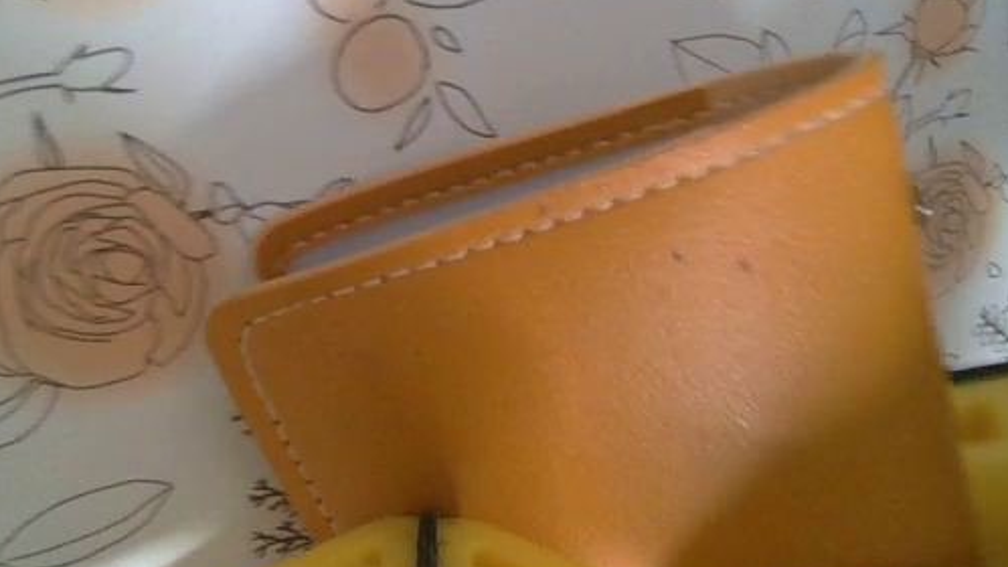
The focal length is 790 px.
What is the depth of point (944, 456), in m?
0.094
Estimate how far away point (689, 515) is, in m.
0.093
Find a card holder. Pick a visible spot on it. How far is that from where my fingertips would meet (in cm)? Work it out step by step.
Where the fingertips would meet: pixel (424, 557), depth: about 9.4 cm
Card holder: pixel (626, 337), depth: about 8.3 cm
Forward = object depth - fingertip depth = 8.3 - 9.4 = -1.1 cm
Right of the fingertips: about 2.1 cm
Down from the fingertips: about -2.7 cm
Straight-line distance = sqrt(forward^2 + right^2 + down^2) = sqrt((-1.1)^2 + 2.1^2 + (-2.7)^2) = 3.6 cm
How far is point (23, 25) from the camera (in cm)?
8.2
